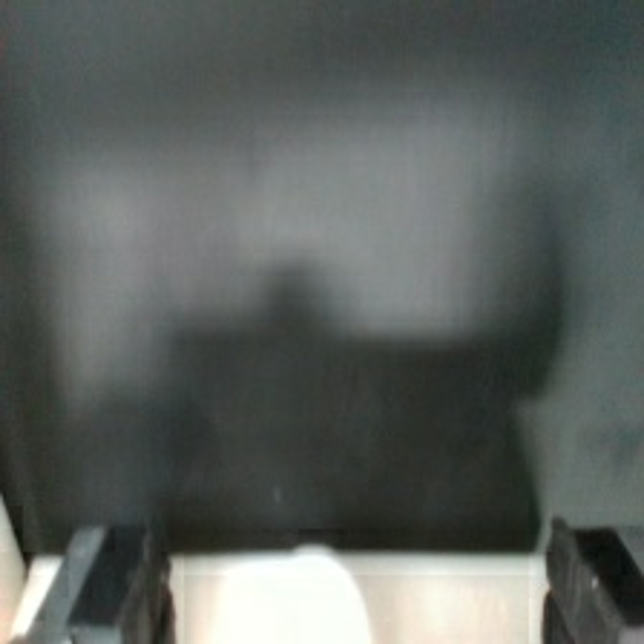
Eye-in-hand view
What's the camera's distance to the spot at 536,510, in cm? approx. 10.3 centimetres
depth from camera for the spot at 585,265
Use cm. approx. 8.4 centimetres
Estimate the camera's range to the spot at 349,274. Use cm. approx. 8.1 centimetres
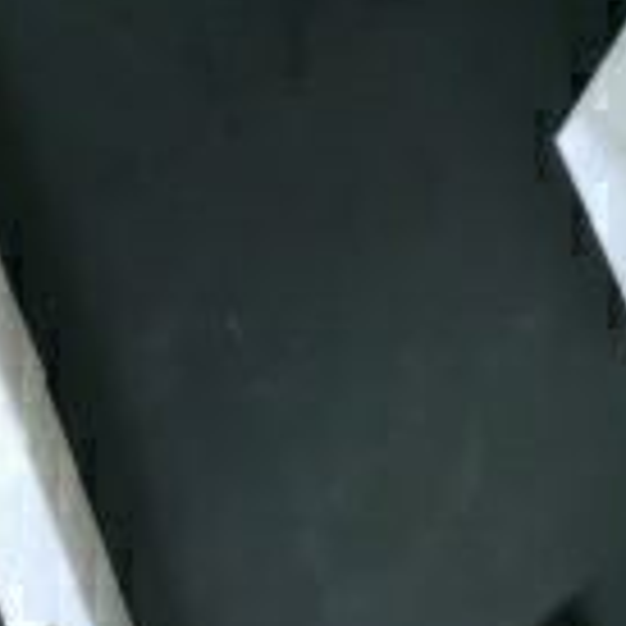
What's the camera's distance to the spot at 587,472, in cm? approx. 26.8 centimetres
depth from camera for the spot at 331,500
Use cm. approx. 25.0 centimetres
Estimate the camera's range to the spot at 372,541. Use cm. approx. 25.6 centimetres
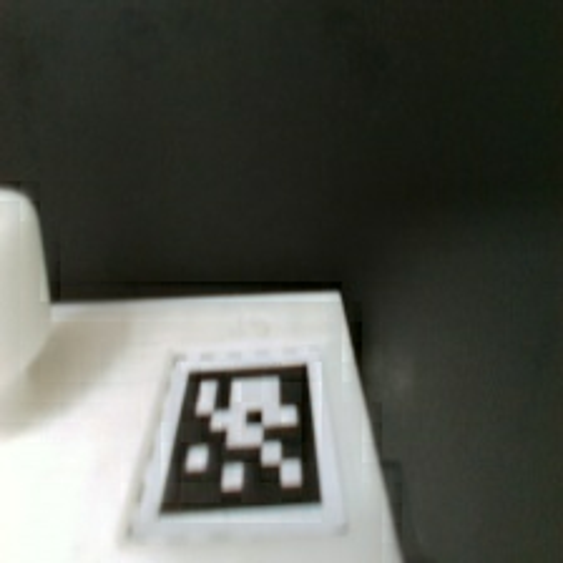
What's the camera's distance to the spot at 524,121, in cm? approx. 8.2 centimetres
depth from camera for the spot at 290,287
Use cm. approx. 8.7 centimetres
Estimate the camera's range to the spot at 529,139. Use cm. approx. 8.3 centimetres
